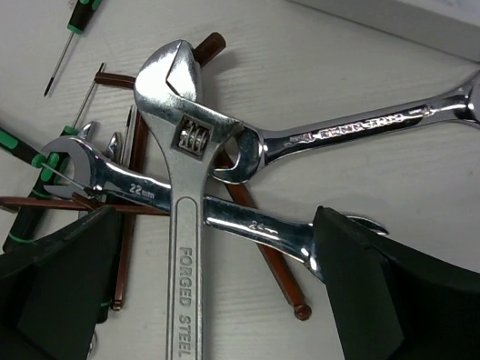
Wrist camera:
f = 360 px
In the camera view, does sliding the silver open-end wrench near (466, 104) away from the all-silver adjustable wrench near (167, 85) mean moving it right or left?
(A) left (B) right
(B)

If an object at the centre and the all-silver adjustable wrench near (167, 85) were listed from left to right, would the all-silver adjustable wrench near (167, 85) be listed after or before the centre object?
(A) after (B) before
(B)

